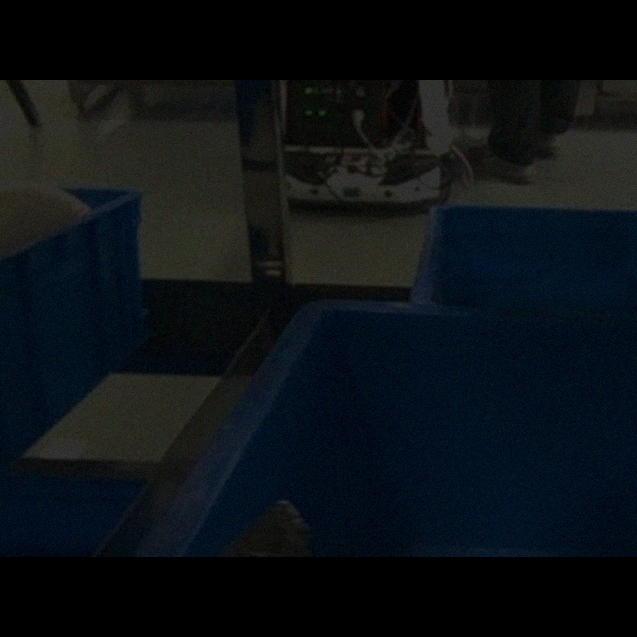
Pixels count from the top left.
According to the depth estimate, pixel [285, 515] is 104 mm from the camera.
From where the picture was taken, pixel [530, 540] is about 594 mm away.
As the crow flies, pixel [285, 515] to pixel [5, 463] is 640 mm.
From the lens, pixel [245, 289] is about 1050 mm away.
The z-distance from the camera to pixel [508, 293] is 984 mm.
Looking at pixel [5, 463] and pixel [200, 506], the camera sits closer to pixel [200, 506].
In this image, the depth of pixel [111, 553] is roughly 544 mm.
